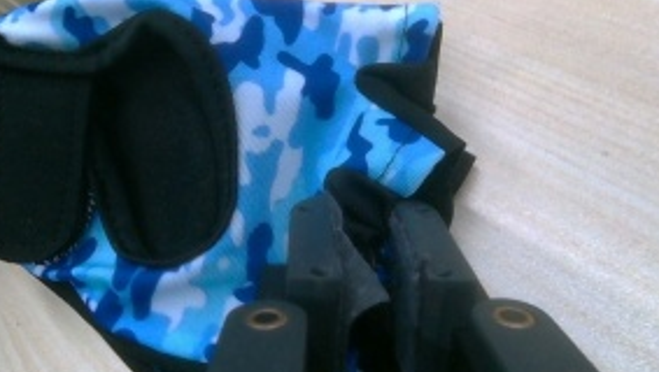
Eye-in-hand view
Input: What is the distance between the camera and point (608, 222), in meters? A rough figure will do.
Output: 0.11 m.
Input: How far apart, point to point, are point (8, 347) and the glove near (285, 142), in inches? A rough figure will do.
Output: 4 in.
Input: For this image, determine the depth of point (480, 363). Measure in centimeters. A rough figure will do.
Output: 6 cm.
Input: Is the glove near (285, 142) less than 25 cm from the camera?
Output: Yes.
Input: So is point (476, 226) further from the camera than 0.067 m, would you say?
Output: Yes.
